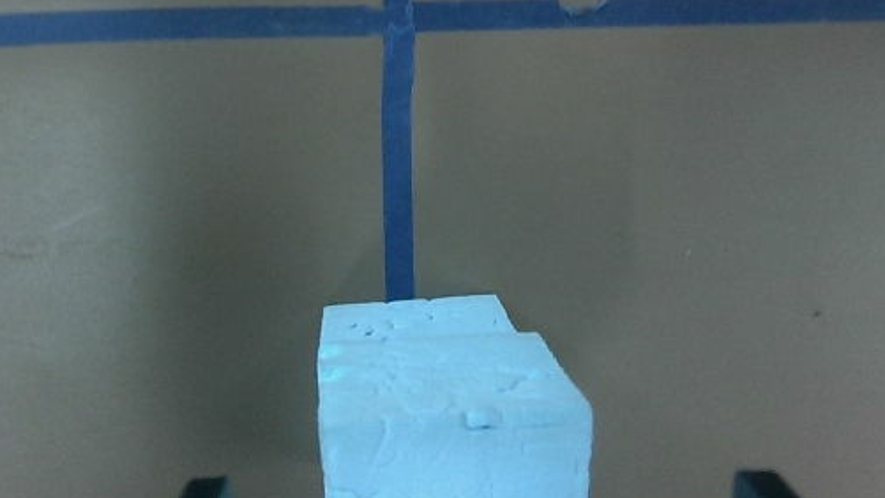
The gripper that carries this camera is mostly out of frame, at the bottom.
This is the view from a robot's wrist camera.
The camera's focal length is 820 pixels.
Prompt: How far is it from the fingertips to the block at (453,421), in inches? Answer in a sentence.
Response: The straight-line distance between the gripper tips and the block at (453,421) is 2 inches.

